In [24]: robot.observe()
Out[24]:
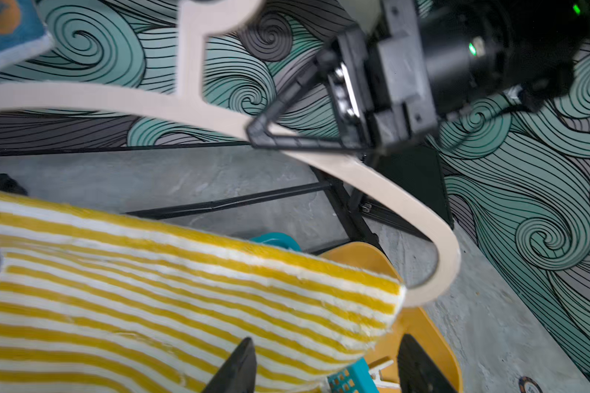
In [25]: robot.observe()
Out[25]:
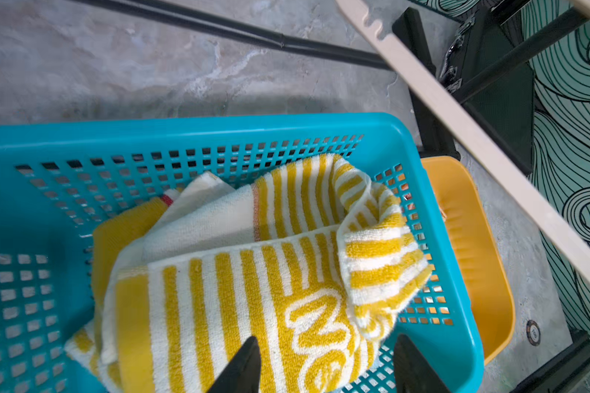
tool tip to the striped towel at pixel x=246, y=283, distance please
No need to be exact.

Approximately 3 in.

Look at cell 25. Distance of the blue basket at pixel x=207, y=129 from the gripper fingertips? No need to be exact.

About 6 in from the blue basket at pixel x=207, y=129.

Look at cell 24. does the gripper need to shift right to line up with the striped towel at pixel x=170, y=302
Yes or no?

no

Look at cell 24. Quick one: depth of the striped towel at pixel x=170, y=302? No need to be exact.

Its depth is about 7 in.

